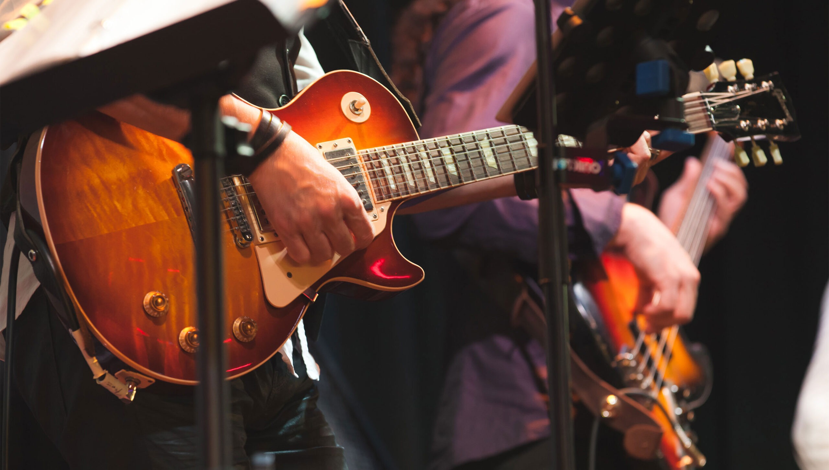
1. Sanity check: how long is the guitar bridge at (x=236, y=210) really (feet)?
about 0.3 ft
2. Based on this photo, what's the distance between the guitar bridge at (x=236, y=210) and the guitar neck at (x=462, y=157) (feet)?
about 1.2 ft
